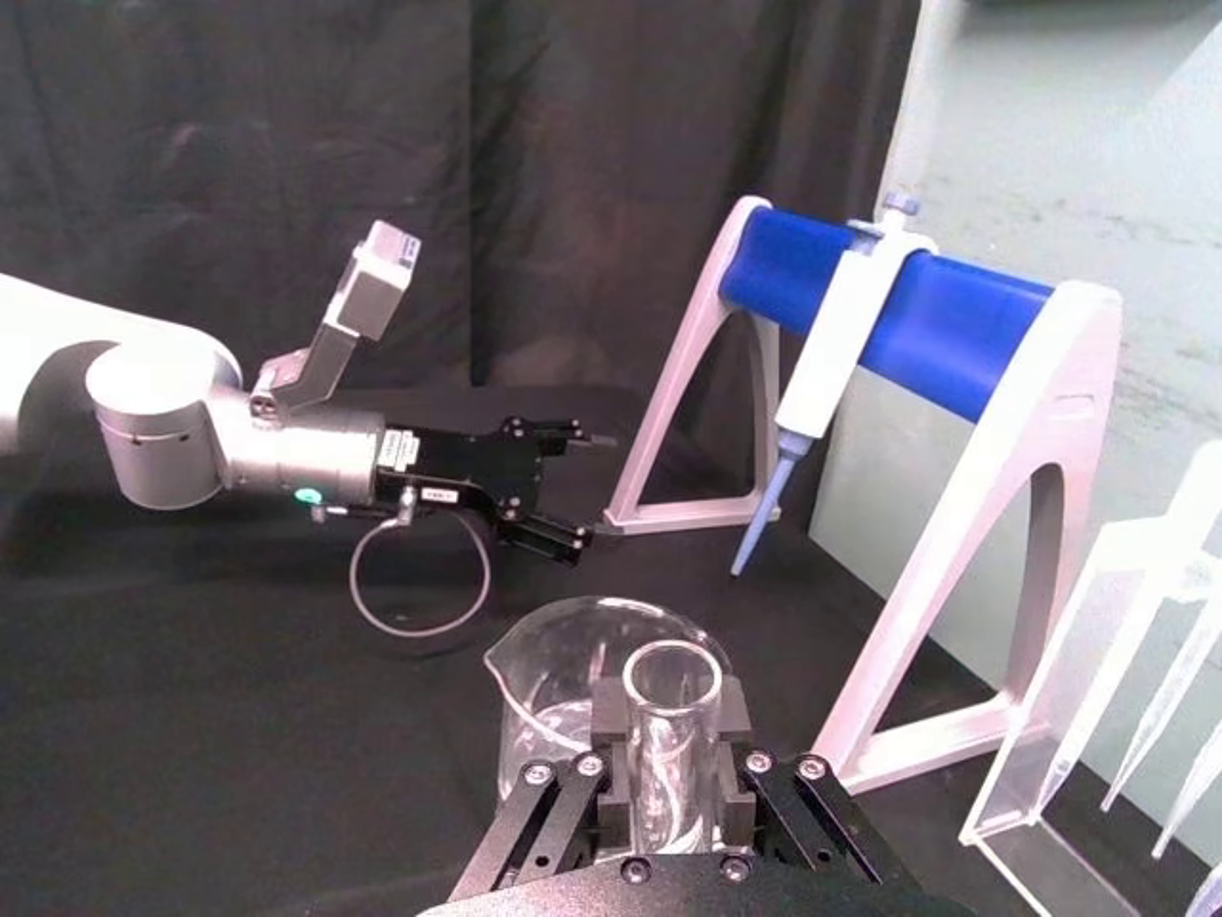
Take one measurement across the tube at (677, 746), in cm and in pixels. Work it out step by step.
Physical span ≈ 1.6 cm
Opposite edges: (629, 746), (715, 746)
Span in pixels = 715 - 629 = 86 px
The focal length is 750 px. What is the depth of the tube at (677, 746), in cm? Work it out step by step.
Depth = focal length × physical span / span in pixels = 750 × 1.6 / 86 = 14.0 cm
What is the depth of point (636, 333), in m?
0.952
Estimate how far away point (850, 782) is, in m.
0.398
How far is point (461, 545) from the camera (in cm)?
58.0
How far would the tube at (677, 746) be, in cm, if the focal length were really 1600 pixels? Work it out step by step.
Depth = focal length × physical span / span in pixels = 1600 × 1.6 / 86 = 29.8 cm
